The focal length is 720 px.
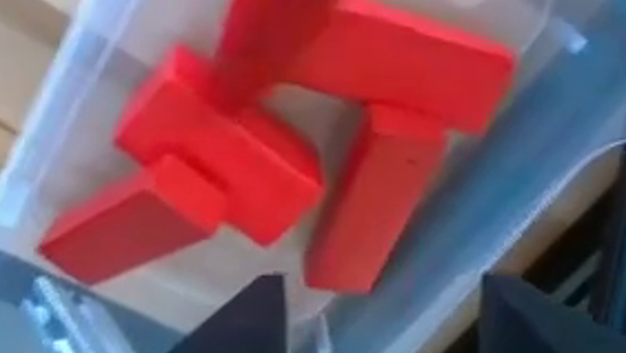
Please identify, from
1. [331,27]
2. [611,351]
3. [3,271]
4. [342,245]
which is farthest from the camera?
[3,271]

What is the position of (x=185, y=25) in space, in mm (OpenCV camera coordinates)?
(-41, -48, 232)

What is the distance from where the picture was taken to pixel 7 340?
0.830 feet

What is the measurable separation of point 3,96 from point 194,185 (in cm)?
7.7

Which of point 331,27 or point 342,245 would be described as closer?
point 331,27

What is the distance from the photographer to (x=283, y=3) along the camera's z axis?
206mm

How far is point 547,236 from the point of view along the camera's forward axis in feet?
0.91

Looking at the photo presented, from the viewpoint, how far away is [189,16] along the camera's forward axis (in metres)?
0.23

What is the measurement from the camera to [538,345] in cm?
8.2

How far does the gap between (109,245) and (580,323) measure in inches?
6.70

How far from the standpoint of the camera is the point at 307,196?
0.732 feet

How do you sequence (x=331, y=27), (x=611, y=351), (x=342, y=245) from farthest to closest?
(x=342, y=245)
(x=331, y=27)
(x=611, y=351)

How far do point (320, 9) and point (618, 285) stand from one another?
0.11 metres

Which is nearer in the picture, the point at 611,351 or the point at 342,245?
the point at 611,351

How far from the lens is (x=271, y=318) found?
8.9 cm

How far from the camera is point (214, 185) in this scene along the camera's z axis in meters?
0.22

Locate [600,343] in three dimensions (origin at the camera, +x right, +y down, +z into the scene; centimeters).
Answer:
(3.2, 1.9, 8.0)

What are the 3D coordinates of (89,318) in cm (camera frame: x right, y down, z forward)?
(-8.5, 5.4, 27.4)

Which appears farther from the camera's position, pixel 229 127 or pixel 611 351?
pixel 229 127

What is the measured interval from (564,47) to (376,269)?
0.10 m

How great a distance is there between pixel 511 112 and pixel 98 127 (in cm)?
14.2

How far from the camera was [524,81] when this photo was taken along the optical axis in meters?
0.25

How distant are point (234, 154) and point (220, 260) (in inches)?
2.86
